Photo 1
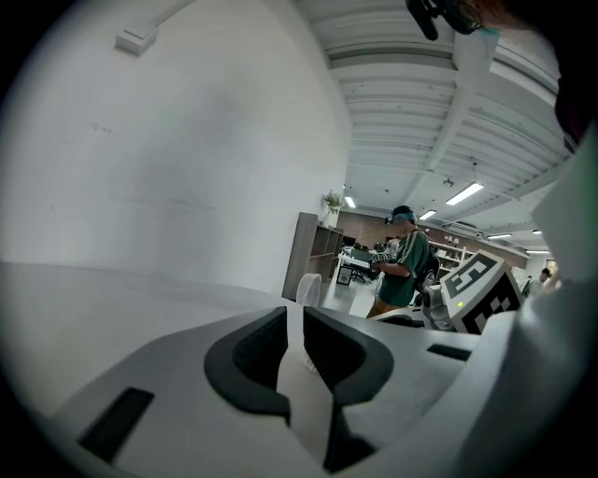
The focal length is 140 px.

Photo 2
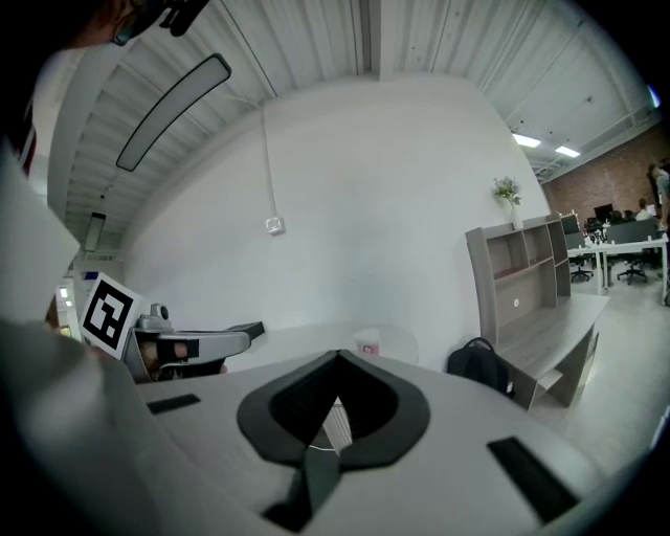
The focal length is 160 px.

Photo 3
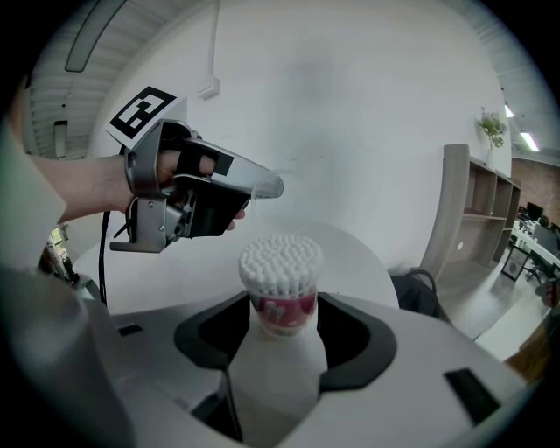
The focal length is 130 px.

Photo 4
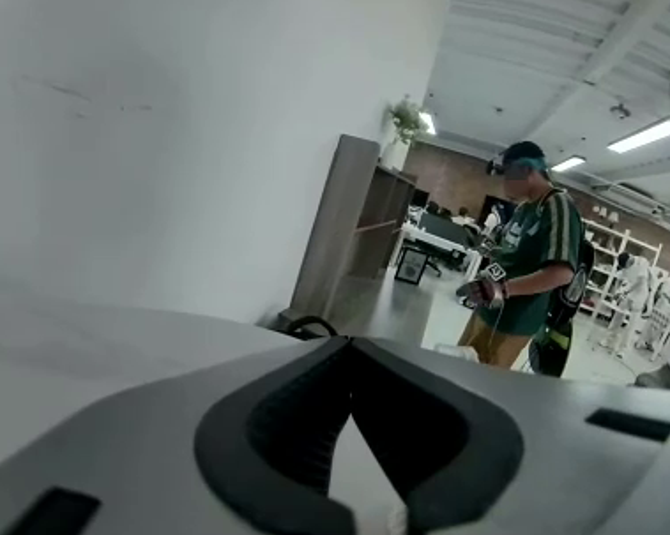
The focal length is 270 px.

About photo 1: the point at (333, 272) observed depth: 5.2 ft
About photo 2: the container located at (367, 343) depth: 1.1 ft
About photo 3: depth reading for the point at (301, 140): 1.4 ft
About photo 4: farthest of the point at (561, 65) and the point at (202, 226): The point at (561, 65)
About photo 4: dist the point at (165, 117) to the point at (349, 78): 1.8 ft
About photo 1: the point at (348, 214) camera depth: 15.3 ft
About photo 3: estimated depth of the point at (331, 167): 1.4 ft
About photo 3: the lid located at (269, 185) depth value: 0.4 ft
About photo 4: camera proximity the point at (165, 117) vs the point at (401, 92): The point at (165, 117)
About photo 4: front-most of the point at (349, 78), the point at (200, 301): The point at (200, 301)
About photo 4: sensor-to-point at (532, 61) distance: 5.8 ft
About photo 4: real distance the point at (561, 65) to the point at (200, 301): 11.0 ft
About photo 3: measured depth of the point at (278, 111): 1.3 ft
